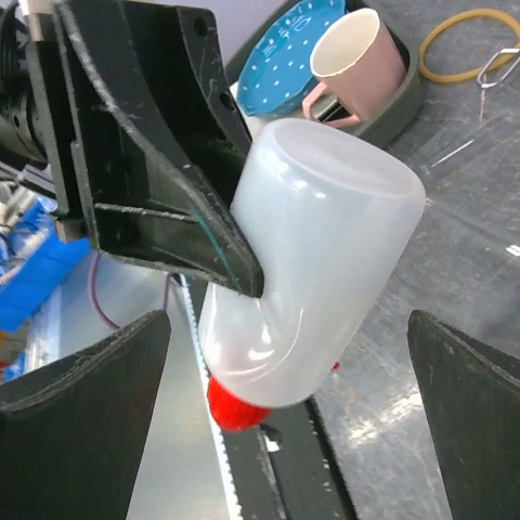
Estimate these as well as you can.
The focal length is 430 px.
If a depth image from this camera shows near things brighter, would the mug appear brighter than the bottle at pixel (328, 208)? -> no
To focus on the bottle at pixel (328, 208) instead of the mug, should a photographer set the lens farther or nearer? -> nearer
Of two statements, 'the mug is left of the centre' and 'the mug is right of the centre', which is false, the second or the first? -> the first
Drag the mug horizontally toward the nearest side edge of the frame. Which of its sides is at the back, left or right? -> left
